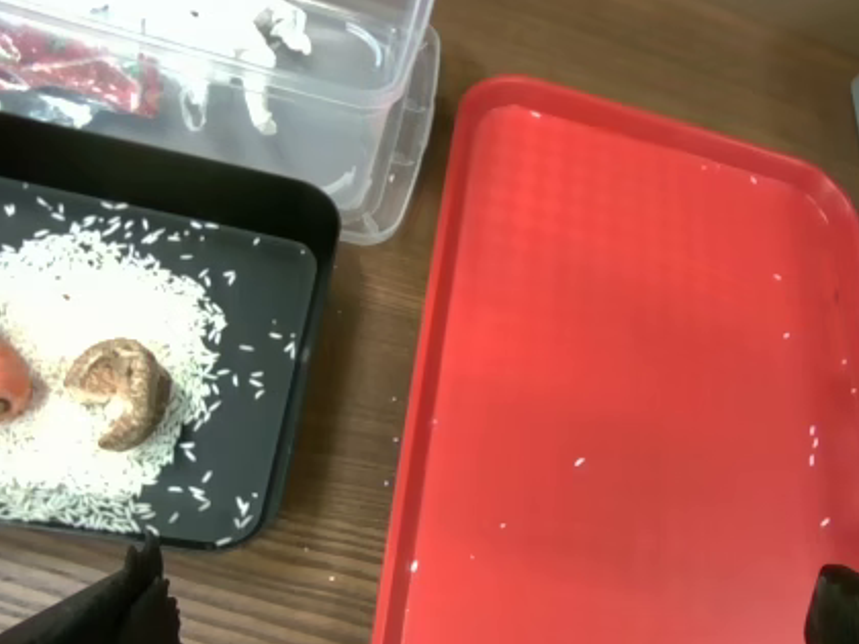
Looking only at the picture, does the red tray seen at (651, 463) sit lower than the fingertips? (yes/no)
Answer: no
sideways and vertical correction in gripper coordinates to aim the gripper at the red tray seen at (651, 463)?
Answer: right: 3.5 in, down: 5.4 in
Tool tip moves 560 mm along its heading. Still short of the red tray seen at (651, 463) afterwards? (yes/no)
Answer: no
